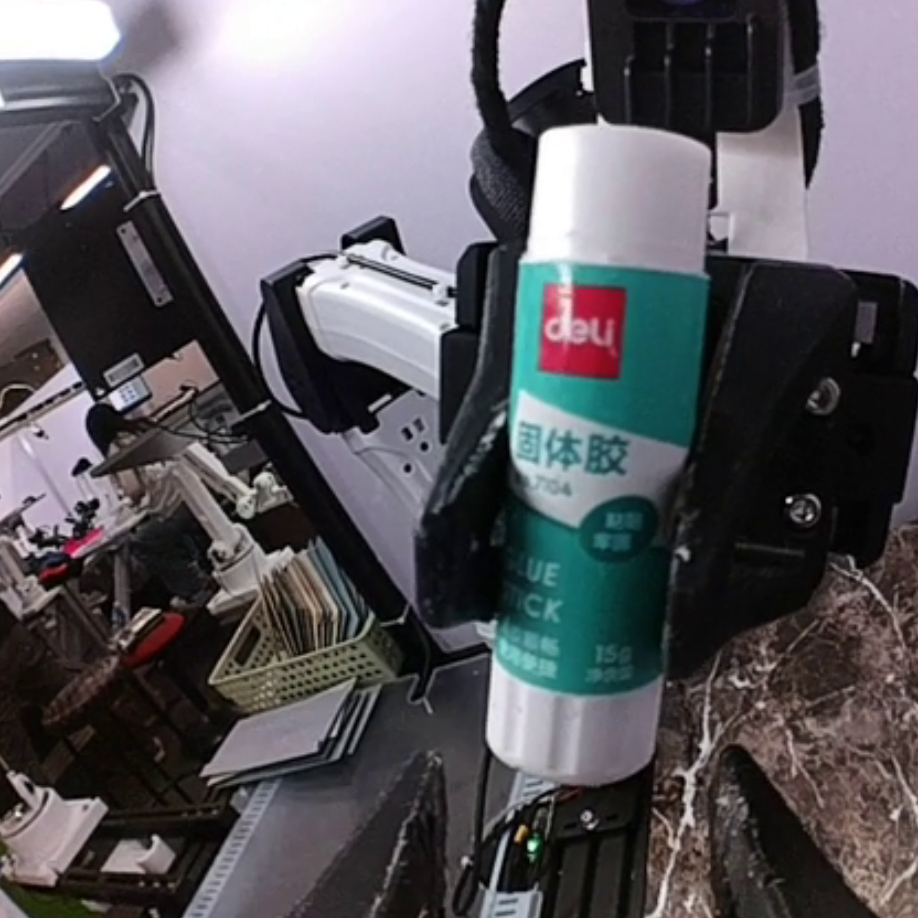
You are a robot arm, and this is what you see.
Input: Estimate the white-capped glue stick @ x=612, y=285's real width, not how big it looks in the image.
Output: Around 0.020 m, I'd say.
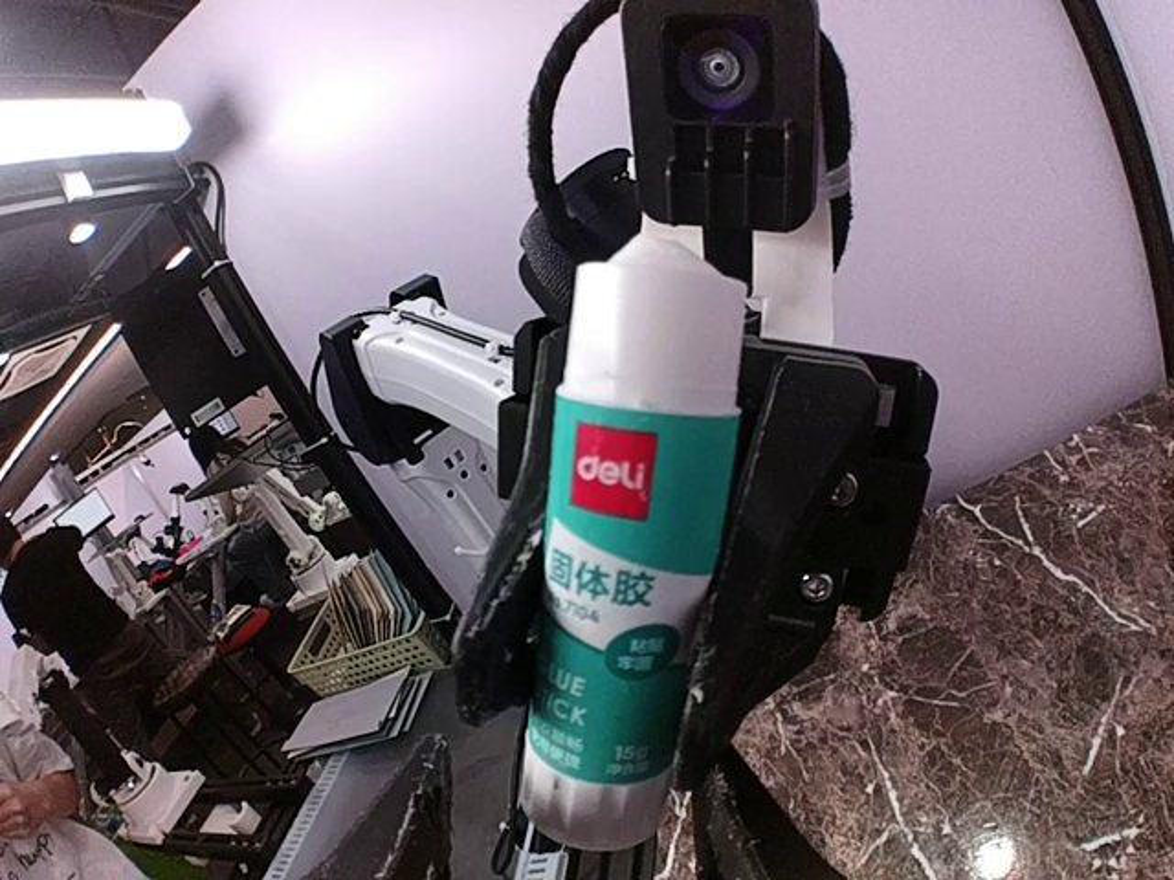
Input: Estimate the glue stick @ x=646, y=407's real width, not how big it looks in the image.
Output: Around 0.022 m, I'd say.
